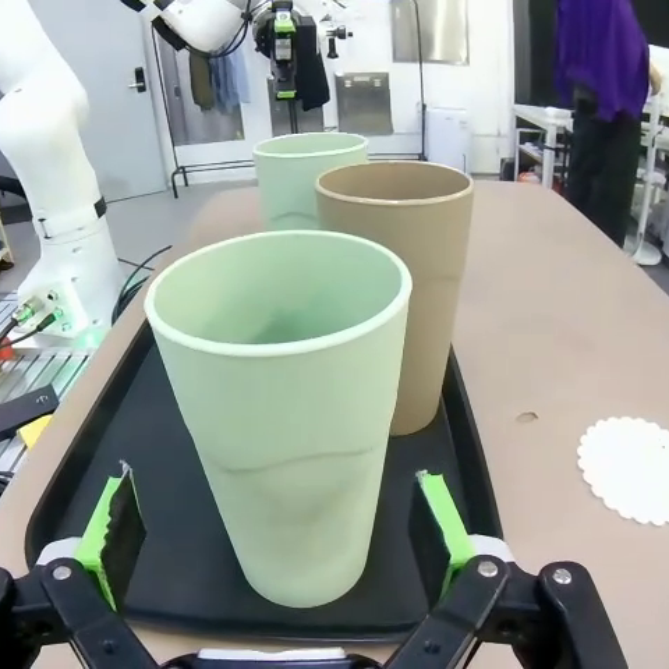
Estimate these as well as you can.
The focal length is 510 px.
The direction the black tray at (190, 586) must move sideways to be horizontally centred in the image is right.
From the camera's view, relative to the white lacy paper doily, the tall tan-brown cup at (410, 208) is on the left.
Carrying the tall pale green cup at (280, 326) to the tall tan-brown cup at (410, 208) means a horizontal move to the right in the frame.
The tall tan-brown cup at (410, 208) is the target; the vertical direction the white lacy paper doily needs to travel in the image is up.
